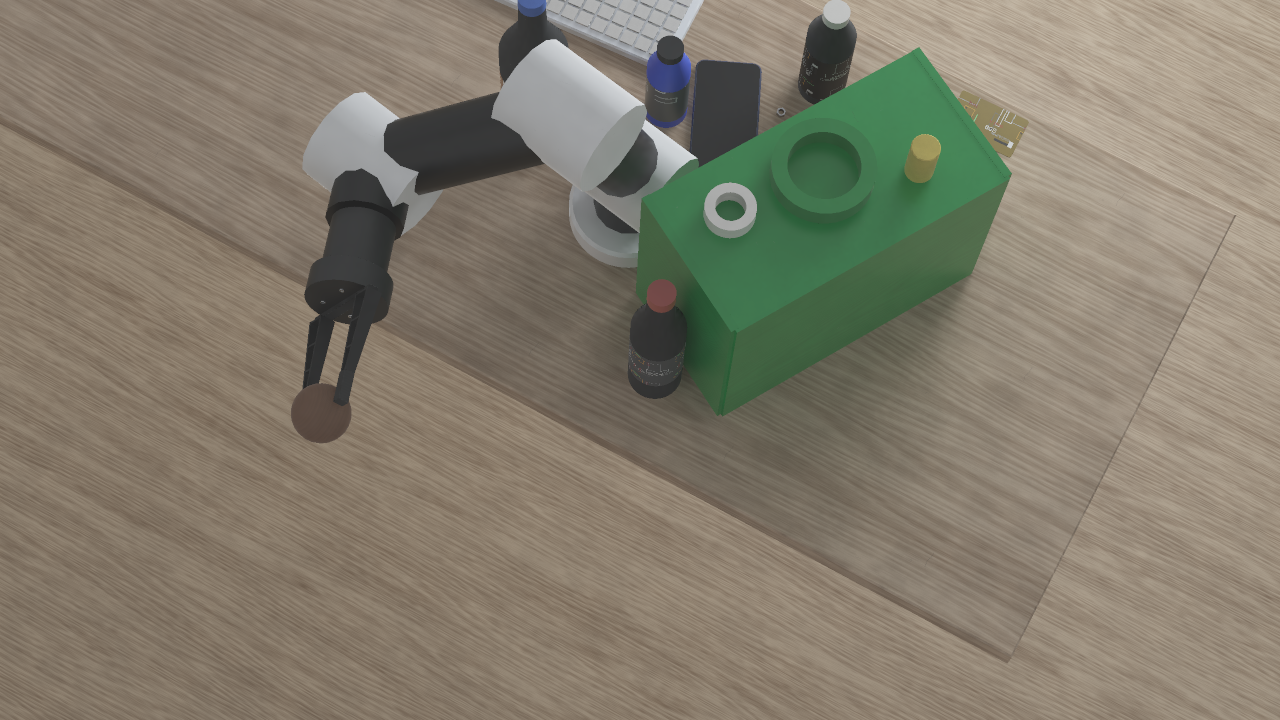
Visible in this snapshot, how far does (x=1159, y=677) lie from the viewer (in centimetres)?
319.3

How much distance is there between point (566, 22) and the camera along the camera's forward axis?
2705 millimetres

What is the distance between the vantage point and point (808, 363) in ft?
8.394

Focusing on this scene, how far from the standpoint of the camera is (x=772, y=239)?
2354 millimetres

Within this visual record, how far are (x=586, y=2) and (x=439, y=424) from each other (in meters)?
0.810

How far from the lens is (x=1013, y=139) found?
105.51 inches

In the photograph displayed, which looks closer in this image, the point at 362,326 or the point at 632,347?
the point at 362,326

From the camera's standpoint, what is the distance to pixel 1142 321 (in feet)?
8.538

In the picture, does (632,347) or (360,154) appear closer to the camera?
(360,154)

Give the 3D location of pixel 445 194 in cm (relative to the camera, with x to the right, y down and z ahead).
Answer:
(-22.2, -18.9, 263.7)

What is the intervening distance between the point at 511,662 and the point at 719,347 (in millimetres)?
934

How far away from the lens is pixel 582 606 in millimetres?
3208

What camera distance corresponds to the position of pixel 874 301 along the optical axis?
8.184 feet

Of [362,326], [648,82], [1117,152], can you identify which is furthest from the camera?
[1117,152]

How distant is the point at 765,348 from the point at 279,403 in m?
1.099

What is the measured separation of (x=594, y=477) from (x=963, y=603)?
35.52 inches

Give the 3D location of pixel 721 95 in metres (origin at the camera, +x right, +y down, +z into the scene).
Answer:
(0.094, -0.307, 2.682)
